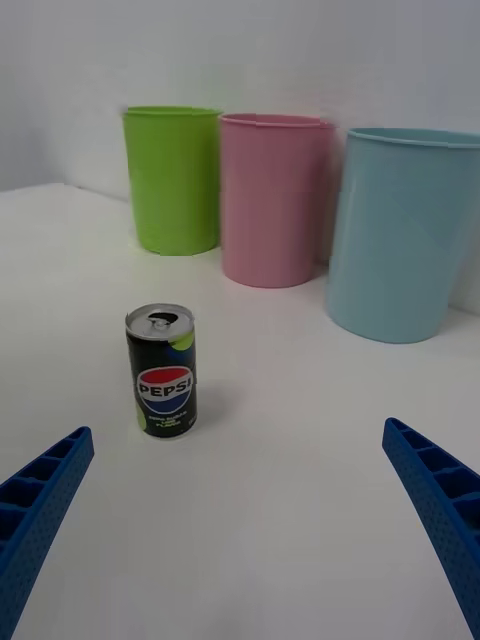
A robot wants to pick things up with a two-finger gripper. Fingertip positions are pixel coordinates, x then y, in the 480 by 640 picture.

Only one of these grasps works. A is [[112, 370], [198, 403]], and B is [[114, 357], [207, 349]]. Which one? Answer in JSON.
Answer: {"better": "B", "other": "slips"}

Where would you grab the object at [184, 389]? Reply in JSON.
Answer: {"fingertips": [[114, 355], [207, 347]]}

